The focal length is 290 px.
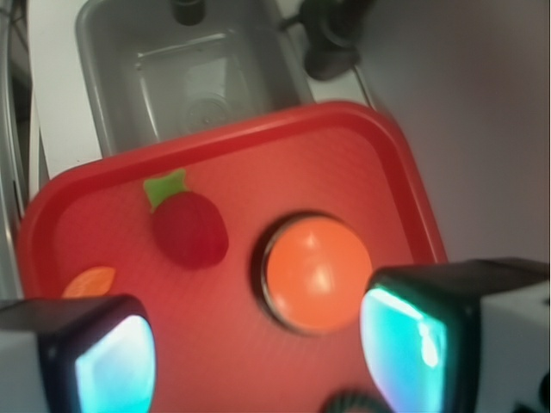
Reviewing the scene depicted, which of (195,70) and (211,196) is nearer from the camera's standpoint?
(211,196)

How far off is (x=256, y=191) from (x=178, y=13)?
0.13m

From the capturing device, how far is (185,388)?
193mm

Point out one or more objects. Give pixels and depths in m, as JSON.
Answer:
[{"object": "orange-topped button", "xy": [317, 271], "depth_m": 0.178}]

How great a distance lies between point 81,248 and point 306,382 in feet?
0.62

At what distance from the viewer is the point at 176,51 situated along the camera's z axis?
0.922 feet

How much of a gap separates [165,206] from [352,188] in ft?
0.47

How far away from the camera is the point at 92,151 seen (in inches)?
8.51

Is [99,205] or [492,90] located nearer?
[492,90]

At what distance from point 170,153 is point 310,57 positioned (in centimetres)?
14.1

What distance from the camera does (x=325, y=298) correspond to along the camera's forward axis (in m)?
0.18

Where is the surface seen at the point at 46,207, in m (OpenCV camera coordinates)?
(-0.150, -0.002, 0.189)

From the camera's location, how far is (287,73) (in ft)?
0.80

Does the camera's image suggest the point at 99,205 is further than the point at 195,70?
No

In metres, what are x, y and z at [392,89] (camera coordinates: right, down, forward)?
(0.106, -0.098, 0.225)

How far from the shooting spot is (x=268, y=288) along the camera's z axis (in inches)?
7.07

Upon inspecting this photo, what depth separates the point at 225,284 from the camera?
0.675 feet

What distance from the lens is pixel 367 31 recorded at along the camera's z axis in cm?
22.7
